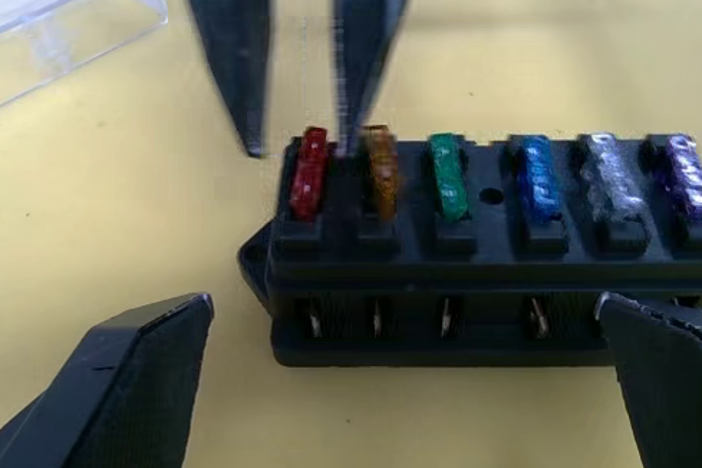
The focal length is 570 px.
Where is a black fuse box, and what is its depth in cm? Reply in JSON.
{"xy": [493, 289], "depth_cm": 11.4}
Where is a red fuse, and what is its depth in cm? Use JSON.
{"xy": [312, 157], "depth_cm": 11.9}
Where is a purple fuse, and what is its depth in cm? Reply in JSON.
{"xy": [685, 175], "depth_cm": 11.4}
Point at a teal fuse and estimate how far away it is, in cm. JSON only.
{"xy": [445, 152], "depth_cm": 12.1}
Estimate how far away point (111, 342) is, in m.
0.073
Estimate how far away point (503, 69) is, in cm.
18.6
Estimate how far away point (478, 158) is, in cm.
12.7
